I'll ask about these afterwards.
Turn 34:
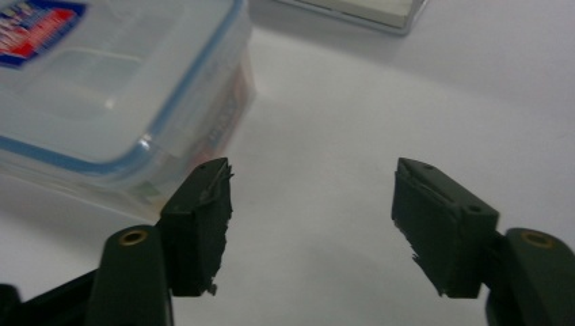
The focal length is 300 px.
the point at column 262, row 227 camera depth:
16.7 centimetres
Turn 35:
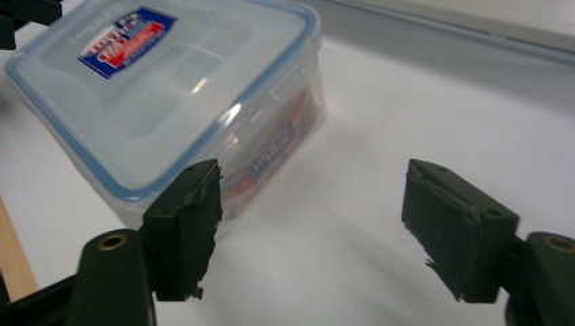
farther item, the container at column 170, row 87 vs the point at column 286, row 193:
the point at column 286, row 193
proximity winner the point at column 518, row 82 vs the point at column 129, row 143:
the point at column 129, row 143
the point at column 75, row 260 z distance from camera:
19.0 centimetres
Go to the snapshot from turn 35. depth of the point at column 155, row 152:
12.3 centimetres
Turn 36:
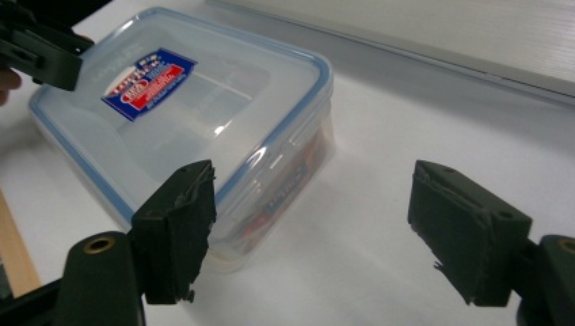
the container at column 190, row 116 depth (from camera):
15.6 centimetres
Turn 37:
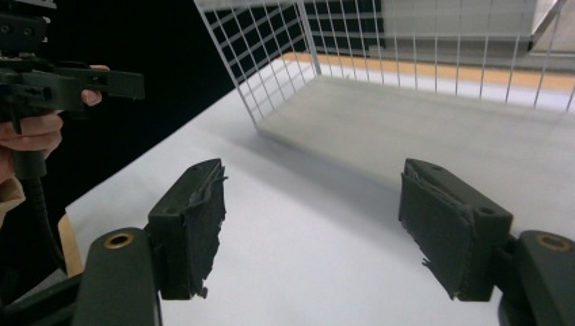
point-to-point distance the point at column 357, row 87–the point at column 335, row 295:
30.1 centimetres
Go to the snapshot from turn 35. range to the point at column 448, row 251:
7.7 centimetres
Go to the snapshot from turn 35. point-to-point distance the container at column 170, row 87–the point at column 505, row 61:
19.7 centimetres
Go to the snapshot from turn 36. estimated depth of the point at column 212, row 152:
14.0 centimetres
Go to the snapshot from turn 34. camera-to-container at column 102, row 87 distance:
13.3 centimetres
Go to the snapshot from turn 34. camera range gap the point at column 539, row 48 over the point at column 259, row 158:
3.0 centimetres
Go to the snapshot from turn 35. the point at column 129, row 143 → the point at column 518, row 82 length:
21.4 centimetres
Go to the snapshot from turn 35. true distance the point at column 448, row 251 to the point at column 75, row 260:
21.6 centimetres
